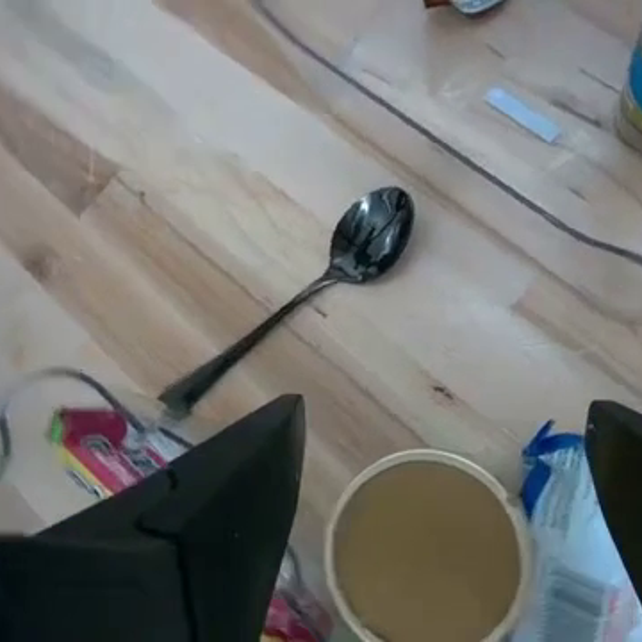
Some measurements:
fingertip offset to the tan-lidded round cup at (x=421, y=543): Left by 0.00 m, down by 0.06 m, forward by 0.04 m
